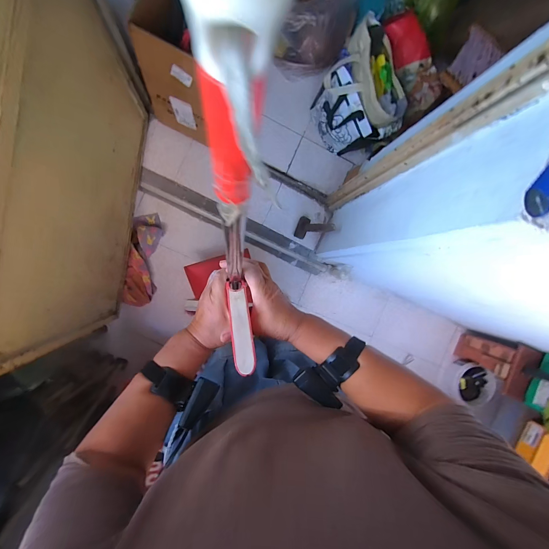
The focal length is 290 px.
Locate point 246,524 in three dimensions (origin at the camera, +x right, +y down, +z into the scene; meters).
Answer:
(-0.021, 0.184, 0.204)

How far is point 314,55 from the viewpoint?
3.679 feet

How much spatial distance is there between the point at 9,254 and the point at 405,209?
0.823 meters

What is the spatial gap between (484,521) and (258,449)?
0.593 ft

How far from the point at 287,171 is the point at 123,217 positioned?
68.8 cm

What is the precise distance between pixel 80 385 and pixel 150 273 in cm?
47.9

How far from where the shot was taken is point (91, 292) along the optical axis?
86.7 centimetres

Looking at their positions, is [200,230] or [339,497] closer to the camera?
[339,497]

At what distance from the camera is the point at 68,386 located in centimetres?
92.5

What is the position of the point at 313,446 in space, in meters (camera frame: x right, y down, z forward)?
(0.039, 0.170, 0.280)

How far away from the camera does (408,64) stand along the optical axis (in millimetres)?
1027

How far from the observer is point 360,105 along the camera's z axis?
1.010 meters

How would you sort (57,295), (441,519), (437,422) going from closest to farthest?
(441,519) → (437,422) → (57,295)

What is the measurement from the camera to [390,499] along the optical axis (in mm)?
215

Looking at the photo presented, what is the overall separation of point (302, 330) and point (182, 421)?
207 millimetres

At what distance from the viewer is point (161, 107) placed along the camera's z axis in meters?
0.999

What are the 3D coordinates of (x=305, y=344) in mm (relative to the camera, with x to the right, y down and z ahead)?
(42, 98, 399)

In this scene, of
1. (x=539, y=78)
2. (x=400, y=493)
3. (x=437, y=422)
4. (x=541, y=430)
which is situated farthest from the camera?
(x=541, y=430)

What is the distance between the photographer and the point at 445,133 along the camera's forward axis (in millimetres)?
601

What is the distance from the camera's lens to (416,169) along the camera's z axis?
71.0cm

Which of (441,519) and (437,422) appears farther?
(437,422)

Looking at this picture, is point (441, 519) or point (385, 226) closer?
point (441, 519)

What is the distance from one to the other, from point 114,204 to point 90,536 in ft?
2.922
